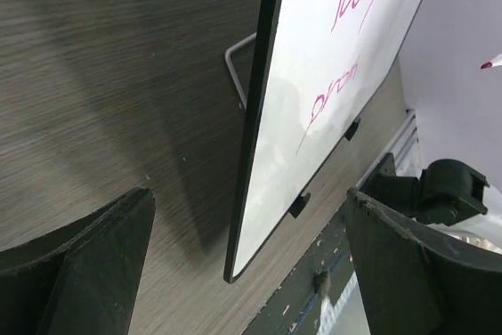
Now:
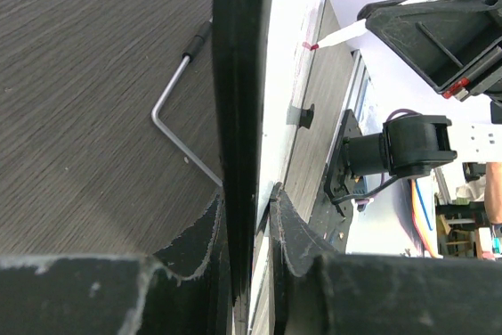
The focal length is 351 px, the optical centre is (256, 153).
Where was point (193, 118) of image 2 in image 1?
hidden
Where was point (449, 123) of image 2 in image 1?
[487, 184]
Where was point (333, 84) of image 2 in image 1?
[382, 123]
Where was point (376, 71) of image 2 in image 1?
[427, 134]
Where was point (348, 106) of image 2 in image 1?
[390, 150]
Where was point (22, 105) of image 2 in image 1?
out of view
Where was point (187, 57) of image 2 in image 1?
hidden
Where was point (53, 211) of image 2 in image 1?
[133, 78]
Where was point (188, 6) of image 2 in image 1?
out of view
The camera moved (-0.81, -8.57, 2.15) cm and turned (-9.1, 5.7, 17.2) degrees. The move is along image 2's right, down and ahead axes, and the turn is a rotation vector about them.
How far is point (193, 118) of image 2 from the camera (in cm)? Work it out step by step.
In image 1: hidden, so can't triangulate
Depth: about 29.3 cm
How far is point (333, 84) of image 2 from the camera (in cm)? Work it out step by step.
In image 1: (382, 123)
Lens distortion: small
Corrected for the turn = (382, 123) rotated by (9.1, -5.7, -17.2) degrees = (325, 37)
Disparity in y = 37 - 84 = -47 px
Pixels from centre = 37 - 153 = -116 px
Depth = (focal length * move down - pixels from centre * move ahead) / disparity = (351 * (-8.57) - (-116) * 2.15) / (-47) = (-3008.07 - (-249.4)) / (-47) = -2758.67 / (-47) = 58.7 cm
